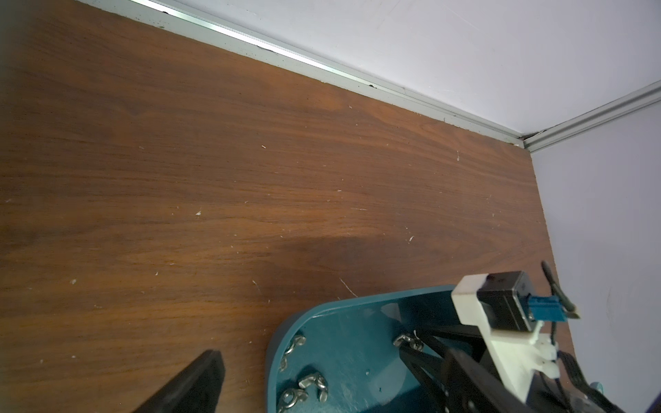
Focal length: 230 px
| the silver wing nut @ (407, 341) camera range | 281 millimeters |
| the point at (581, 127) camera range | 512 millimeters |
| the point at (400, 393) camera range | 269 millimeters |
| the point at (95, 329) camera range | 167 millimeters |
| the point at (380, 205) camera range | 317 millimeters |
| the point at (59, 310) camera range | 160 millimeters |
